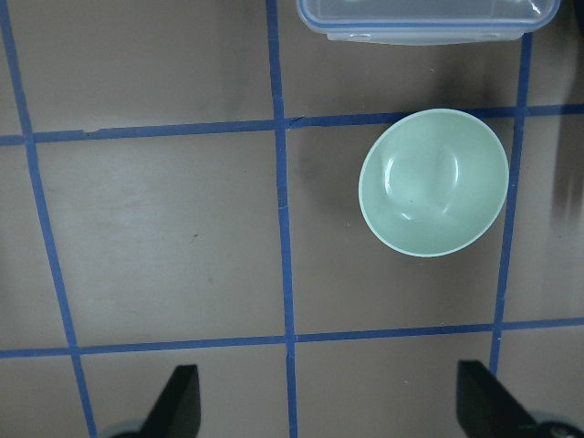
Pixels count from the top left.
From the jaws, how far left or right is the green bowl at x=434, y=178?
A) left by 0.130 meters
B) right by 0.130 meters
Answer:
B
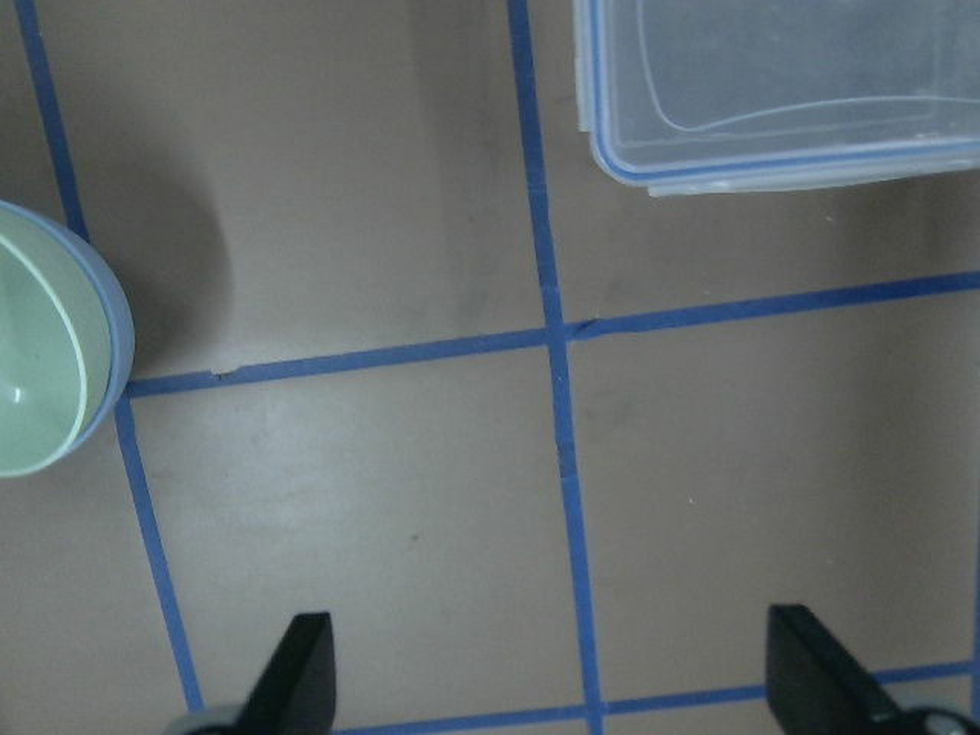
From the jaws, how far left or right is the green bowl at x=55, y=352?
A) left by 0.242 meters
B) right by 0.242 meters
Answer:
A
